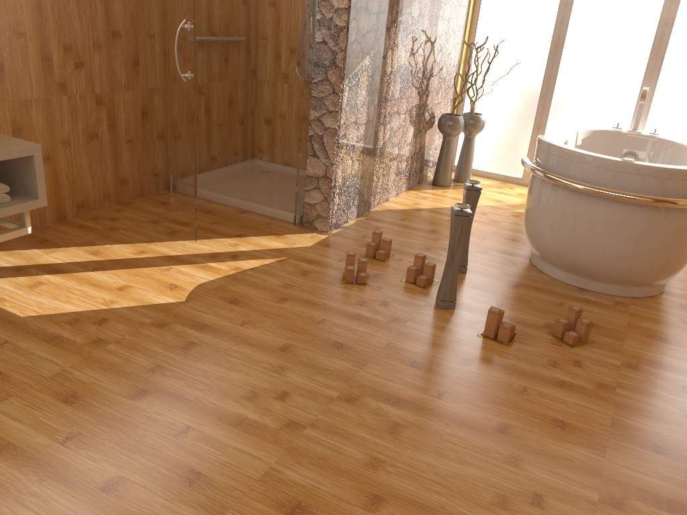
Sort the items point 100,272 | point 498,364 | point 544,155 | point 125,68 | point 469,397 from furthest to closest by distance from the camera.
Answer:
point 125,68, point 544,155, point 100,272, point 498,364, point 469,397

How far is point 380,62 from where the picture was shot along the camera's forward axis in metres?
3.39

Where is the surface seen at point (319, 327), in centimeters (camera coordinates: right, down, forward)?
(-10, 28, 242)

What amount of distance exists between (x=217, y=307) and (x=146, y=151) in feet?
5.29

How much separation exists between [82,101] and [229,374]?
6.36 feet

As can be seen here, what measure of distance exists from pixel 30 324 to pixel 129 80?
1733 millimetres

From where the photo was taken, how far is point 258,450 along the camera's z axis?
1.72 metres

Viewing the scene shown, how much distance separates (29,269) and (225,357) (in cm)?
114

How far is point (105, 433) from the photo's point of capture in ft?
5.68

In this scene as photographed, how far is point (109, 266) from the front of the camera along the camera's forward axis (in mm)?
2764

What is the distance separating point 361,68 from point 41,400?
225 cm

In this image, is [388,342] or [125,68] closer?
[388,342]

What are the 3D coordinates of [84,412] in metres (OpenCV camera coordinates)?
(-0.79, 0.47, 1.81)

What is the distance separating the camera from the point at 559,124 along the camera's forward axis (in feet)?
15.3

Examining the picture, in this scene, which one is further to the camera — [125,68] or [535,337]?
[125,68]

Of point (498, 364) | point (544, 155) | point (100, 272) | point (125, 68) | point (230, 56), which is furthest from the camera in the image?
point (230, 56)

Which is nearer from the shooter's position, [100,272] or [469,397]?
[469,397]

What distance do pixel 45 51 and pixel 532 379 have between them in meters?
2.70

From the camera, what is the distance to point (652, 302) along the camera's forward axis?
9.67ft

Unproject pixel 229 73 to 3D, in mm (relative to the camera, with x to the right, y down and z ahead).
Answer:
(-799, -1294, 4181)

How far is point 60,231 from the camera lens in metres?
3.10

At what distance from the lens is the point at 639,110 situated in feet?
13.4

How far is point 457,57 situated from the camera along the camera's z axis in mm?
4598
